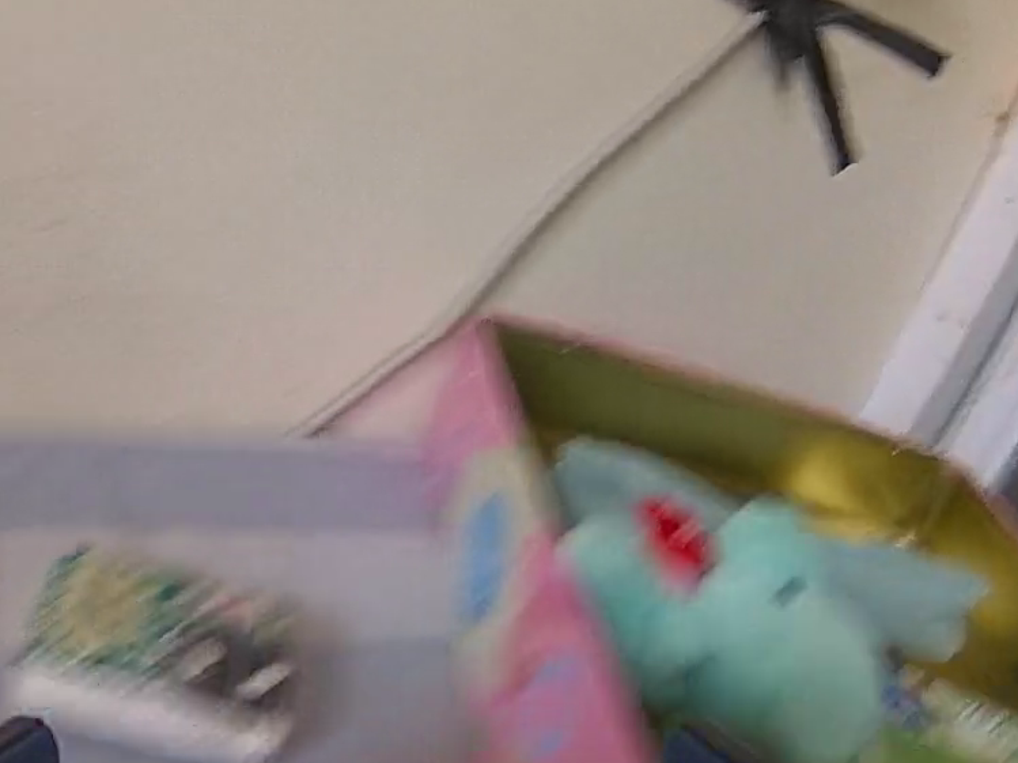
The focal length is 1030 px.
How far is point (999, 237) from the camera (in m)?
0.548
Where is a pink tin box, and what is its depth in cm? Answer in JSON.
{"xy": [549, 722], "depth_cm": 28.4}
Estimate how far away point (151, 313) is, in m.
0.374
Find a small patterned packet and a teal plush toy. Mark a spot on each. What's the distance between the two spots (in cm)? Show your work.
Small patterned packet: pixel (163, 660), depth ~ 27.4 cm
Teal plush toy: pixel (756, 611), depth ~ 27.6 cm
Gap across the image ~ 16.7 cm
Depth gap = 27.6 - 27.4 = 0.2 cm
Straight-line distance = sqrt(gap across the image**2 + depth gap**2) = sqrt(16.7**2 + 0.2**2) = 16.7 cm
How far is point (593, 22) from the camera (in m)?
0.373
